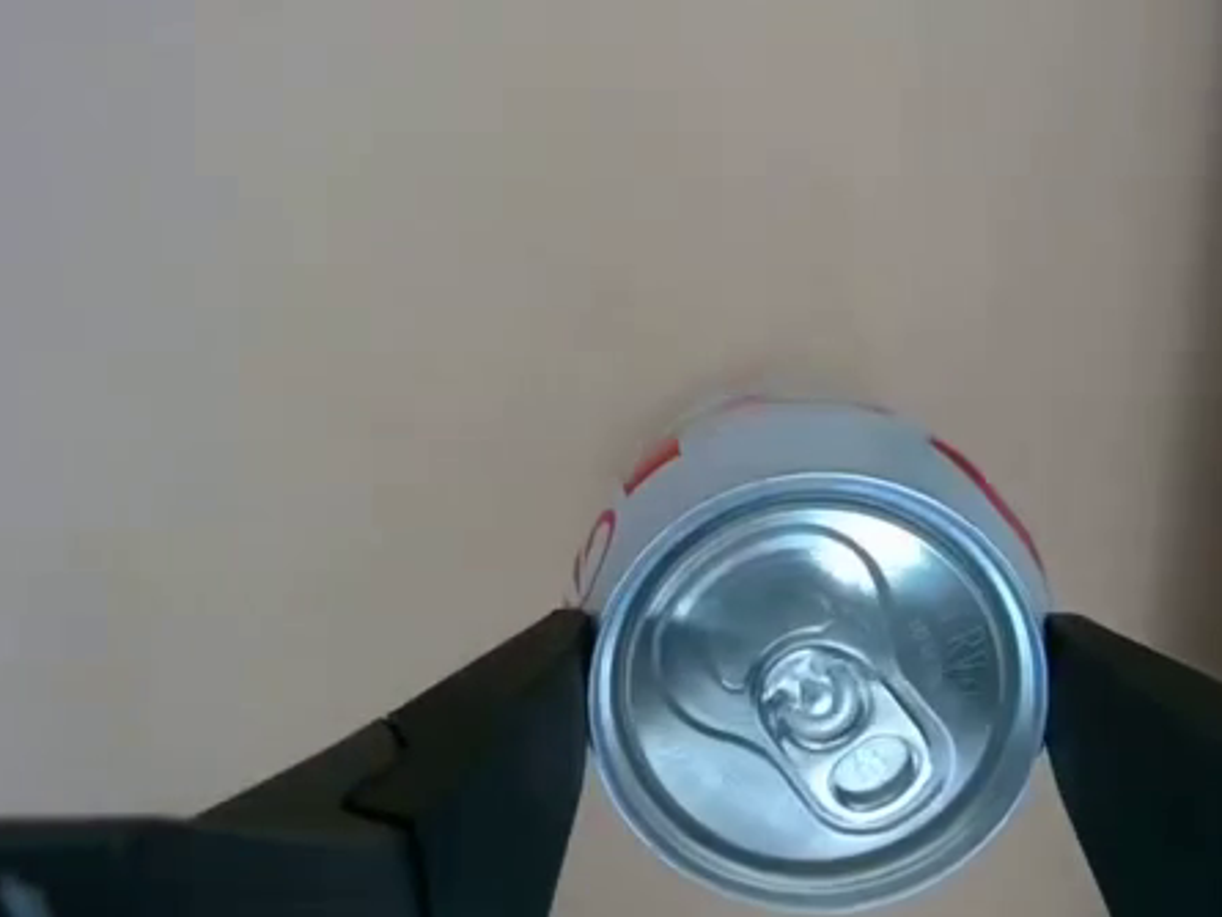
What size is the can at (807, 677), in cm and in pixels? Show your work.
Real size ≈ 6.1 cm
Edges: (802, 910), (814, 402)
Size in the image = √((814 − 802)² + (910 − 402)²) = 508 px
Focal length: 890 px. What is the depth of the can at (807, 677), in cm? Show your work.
Depth = focal length × real size / size in the image = 890 × 6.1 / 508 = 10.7 cm
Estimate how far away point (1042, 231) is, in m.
0.201
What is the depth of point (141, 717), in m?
0.201
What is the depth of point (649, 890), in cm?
22.4
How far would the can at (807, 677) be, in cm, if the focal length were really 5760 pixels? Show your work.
Depth = focal length × real size / size in the image = 5760 × 6.1 / 508 = 69.2 cm
